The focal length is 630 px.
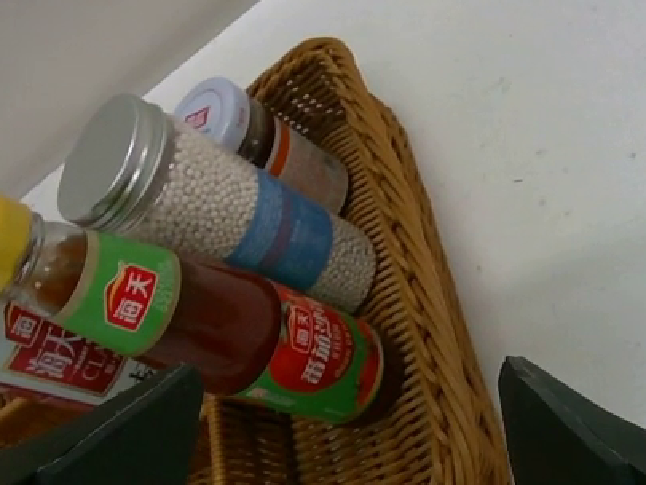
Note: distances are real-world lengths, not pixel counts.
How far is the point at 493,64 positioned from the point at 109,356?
256mm

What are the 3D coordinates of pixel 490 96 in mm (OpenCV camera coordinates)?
(93, -81, 349)

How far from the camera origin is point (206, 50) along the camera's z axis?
0.608 m

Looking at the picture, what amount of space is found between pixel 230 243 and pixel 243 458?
104mm

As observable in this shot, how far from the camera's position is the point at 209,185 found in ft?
0.872

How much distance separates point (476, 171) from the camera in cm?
33.4

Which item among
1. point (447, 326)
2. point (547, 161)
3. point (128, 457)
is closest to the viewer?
point (128, 457)

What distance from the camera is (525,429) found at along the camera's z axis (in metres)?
0.120

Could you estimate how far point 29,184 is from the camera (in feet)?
2.747

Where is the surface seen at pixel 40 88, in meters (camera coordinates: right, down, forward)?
(-0.299, -0.162, 0.703)

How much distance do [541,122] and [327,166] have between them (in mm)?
119

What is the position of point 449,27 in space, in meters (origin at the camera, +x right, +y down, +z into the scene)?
(0.079, -0.133, 0.396)

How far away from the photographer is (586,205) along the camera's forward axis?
0.282 m

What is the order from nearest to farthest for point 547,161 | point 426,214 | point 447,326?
1. point 447,326
2. point 547,161
3. point 426,214

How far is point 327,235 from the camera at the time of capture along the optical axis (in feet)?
1.032

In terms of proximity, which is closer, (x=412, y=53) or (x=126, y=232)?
(x=126, y=232)

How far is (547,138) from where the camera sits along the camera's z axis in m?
0.312

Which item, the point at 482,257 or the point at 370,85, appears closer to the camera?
the point at 482,257

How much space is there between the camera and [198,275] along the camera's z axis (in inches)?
9.23

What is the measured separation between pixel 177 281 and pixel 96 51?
518 millimetres

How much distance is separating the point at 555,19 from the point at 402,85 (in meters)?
0.100

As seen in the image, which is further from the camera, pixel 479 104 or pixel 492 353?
pixel 479 104

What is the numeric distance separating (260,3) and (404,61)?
0.710 feet
